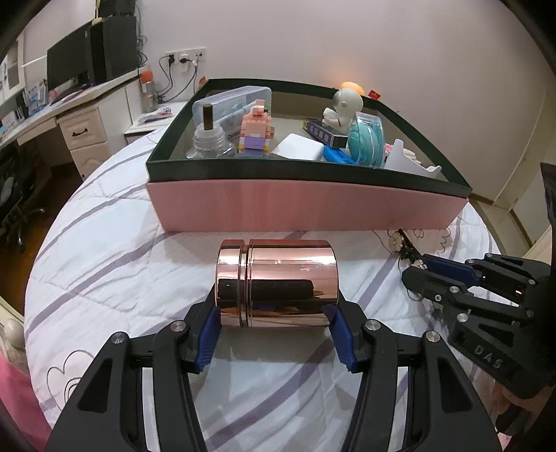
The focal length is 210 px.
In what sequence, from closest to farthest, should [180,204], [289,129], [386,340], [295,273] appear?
[386,340]
[295,273]
[180,204]
[289,129]

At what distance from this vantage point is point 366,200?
0.459ft

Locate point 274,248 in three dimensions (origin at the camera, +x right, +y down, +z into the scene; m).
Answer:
(0.001, 0.009, 0.100)

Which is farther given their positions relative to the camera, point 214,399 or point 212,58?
point 212,58

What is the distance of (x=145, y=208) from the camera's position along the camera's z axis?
0.509 feet

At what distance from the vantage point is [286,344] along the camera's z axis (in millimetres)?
105

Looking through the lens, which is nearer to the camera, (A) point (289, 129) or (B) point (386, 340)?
(B) point (386, 340)

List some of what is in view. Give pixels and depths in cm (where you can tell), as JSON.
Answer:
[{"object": "glass bottle", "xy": [209, 139]}, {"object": "pink box", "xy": [305, 208], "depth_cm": 14.1}, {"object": "clear plastic case", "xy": [236, 101]}, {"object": "monitor", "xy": [66, 70]}, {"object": "teal round case", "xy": [364, 139], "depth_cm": 19.3}, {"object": "shiny rose-gold metal canister", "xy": [276, 284], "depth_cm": 9.0}]

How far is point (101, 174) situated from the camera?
178 millimetres

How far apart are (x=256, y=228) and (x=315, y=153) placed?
0.303 ft

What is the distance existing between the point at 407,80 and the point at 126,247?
63.65 inches

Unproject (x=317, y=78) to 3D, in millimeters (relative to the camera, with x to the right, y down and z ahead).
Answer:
(259, -885, 1006)

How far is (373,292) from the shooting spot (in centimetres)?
13.1

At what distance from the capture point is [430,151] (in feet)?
0.64

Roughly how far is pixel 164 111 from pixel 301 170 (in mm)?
1162

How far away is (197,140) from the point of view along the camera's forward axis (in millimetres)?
132

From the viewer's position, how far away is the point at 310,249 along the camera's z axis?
3.94 inches

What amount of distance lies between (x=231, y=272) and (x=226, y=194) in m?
0.05
